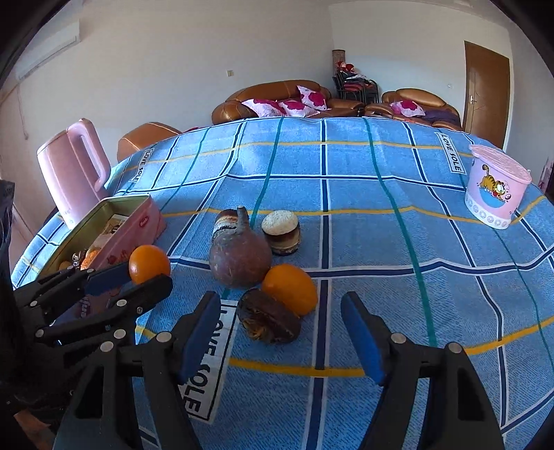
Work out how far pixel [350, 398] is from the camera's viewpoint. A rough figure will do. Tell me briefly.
Estimated at 0.09 m.

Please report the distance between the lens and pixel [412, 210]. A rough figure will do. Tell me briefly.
I'd say 0.20 m.

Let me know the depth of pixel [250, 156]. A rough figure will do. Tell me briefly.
I'd estimate 0.32 m.

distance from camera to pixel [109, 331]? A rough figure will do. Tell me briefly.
0.07 m or so.

